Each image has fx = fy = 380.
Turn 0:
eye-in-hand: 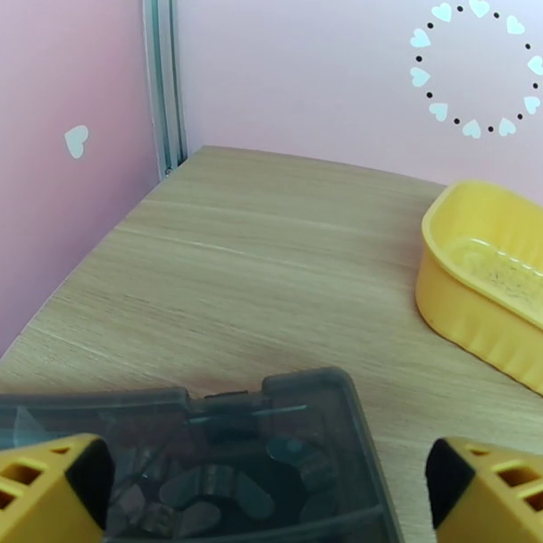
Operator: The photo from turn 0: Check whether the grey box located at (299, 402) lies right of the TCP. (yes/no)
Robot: Yes
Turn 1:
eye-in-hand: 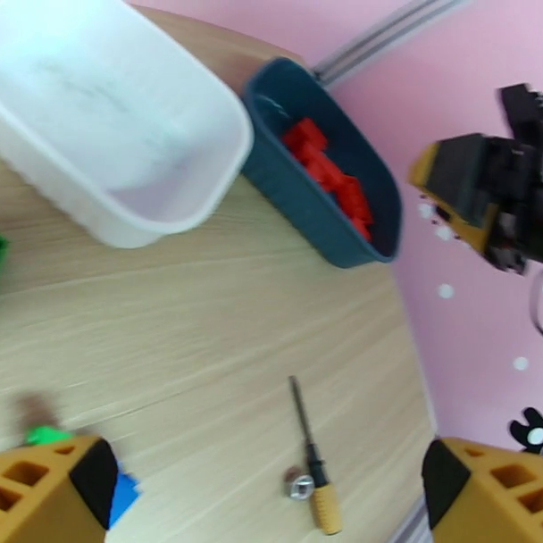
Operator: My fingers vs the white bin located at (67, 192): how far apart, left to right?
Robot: Left: 12.3 centimeters
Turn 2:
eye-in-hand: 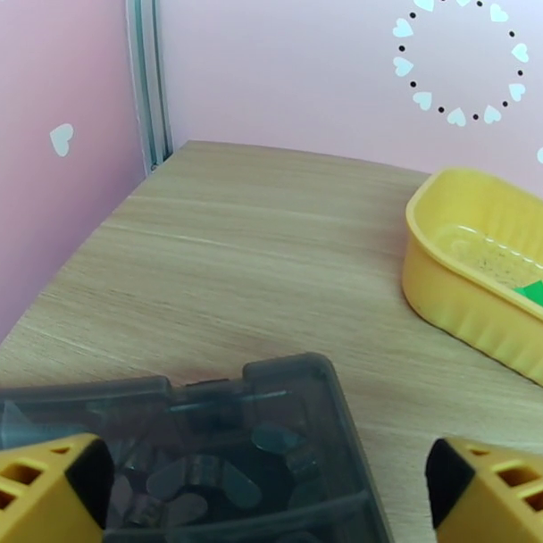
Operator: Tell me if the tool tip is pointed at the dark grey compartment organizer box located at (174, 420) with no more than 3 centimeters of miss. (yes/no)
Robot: No
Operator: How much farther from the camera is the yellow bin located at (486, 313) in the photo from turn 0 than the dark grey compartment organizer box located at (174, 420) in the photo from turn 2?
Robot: 6.0 centimeters
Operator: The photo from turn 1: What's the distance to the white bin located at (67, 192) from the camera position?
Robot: 20.1 centimeters
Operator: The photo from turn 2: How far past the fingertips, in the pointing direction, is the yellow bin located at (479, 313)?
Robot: 11.0 centimeters
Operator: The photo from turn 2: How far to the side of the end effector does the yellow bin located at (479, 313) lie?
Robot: Right: 12.8 centimeters
